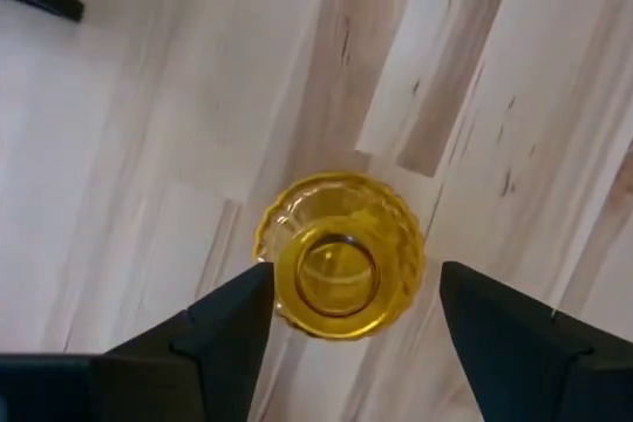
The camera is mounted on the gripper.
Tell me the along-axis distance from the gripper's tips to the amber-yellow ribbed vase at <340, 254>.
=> Something like 0.2 inches.
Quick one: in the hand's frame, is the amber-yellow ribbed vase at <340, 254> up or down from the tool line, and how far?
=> Roughly 0.2 inches up.
